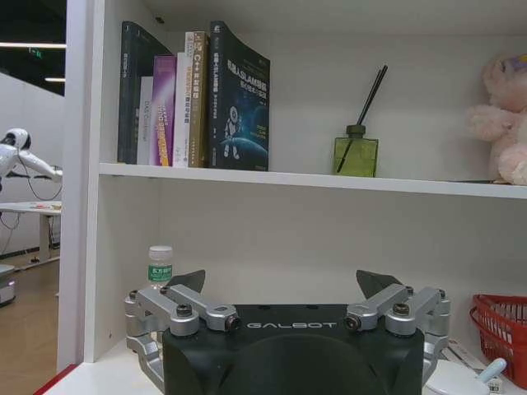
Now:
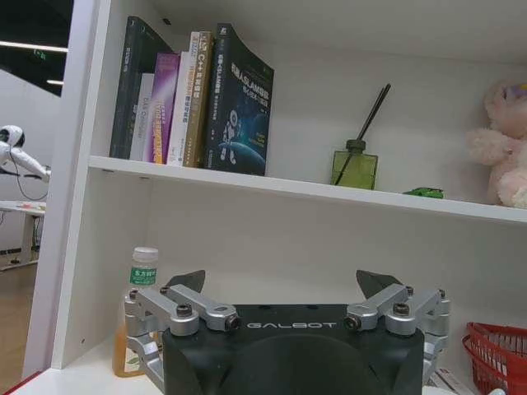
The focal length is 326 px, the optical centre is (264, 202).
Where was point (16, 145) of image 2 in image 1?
[24, 147]
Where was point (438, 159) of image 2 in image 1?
[439, 137]
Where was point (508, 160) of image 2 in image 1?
[508, 135]
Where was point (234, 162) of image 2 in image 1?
[237, 157]
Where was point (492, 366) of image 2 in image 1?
[498, 335]
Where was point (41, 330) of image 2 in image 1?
[70, 326]
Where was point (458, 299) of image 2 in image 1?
[461, 274]
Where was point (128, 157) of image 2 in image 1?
[135, 161]
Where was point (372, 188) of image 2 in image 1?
[374, 172]
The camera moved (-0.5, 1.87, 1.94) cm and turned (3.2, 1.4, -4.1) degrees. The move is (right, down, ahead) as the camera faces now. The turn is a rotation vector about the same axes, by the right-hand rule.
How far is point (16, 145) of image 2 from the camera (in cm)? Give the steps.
In image 1: (24, 147)
Lens distortion: small
With the camera's turn undone = (24, 147) rotated by (-3.2, -1.4, 4.1) degrees = (18, 147)
Shift in x = 18 − 16 = 2 px, too small to triangulate
Estimated depth ≈ 252.1 cm
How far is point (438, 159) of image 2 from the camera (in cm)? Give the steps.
In image 1: (439, 137)
Lens distortion: small
With the camera's turn undone = (439, 137) rotated by (-3.2, -1.4, 4.1) degrees = (431, 169)
Shift in y = 169 − 159 = 10 px
Pixels from centre = 169 − 202 = -33 px
Depth = (focal length × move down − pixels from centre × move ahead) ÷ shift = (326 × 1.87 − (-33) × 1.94) ÷ 10 = (609.62 − (-64.02)) ÷ 10 = 673.64 ÷ 10 = 67.4 cm
